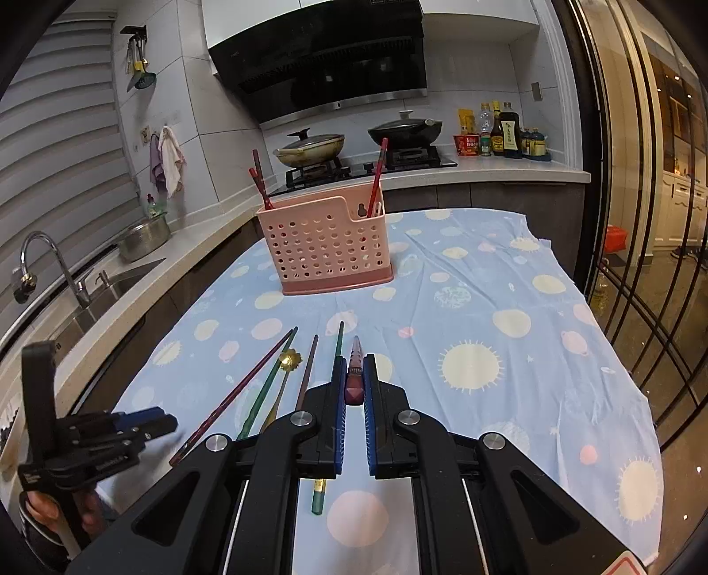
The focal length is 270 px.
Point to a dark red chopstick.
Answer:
(355, 367)

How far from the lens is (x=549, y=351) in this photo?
0.244 metres

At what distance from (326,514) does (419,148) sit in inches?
47.31

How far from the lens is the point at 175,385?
30.9 centimetres

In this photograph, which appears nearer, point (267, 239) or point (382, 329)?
point (382, 329)

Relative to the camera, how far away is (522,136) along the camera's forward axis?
36.01 inches

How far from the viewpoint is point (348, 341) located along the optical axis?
33.0 centimetres

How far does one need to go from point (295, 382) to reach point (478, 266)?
0.324m

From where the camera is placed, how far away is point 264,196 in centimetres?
40.9

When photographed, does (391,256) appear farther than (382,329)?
Yes

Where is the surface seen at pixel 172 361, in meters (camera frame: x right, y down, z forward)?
(-0.287, 0.100, 0.354)

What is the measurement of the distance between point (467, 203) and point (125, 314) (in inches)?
40.89

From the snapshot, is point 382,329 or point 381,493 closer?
point 381,493

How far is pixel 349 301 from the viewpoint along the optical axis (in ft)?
1.306

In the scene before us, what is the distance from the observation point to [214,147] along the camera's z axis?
906 millimetres

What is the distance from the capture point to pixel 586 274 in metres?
0.908

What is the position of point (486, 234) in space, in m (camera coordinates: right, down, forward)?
(0.267, -0.130, 0.506)

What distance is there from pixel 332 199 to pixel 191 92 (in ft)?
3.224
